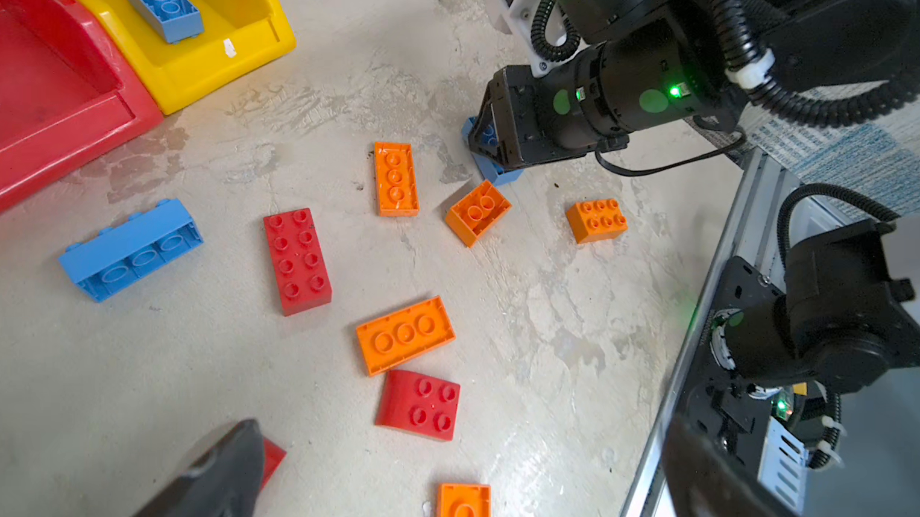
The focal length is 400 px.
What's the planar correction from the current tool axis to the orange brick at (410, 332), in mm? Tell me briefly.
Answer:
You'd move 39 mm left and 115 mm down.
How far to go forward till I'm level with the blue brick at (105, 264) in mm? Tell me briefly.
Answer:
Roughly 126 mm ahead of the tips.
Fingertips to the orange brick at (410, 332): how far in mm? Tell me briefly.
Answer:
Looks like 195 mm.
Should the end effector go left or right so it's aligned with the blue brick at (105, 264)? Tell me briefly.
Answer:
Left, that's it.
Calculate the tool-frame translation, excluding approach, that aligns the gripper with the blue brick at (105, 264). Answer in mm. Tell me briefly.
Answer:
Move the gripper 202 mm left and 43 mm down.
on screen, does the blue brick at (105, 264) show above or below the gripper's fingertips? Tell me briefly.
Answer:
The blue brick at (105, 264) appears above the gripper's fingertips in the picture.
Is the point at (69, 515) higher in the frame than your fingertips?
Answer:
No.
